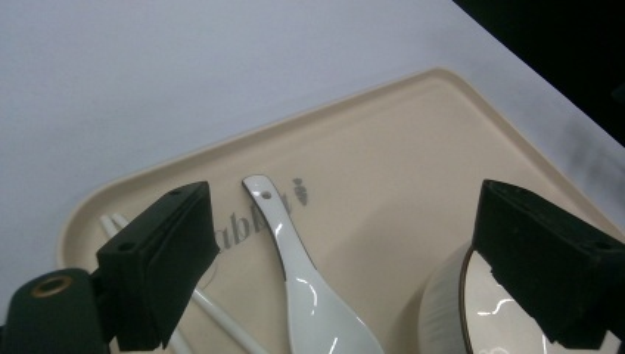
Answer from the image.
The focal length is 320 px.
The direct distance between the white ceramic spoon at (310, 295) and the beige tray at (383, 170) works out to 12 centimetres.
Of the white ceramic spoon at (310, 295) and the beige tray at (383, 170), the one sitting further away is the beige tray.
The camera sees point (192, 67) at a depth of 24 centimetres.
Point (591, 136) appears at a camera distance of 42 centimetres.
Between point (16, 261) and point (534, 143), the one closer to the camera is point (16, 261).
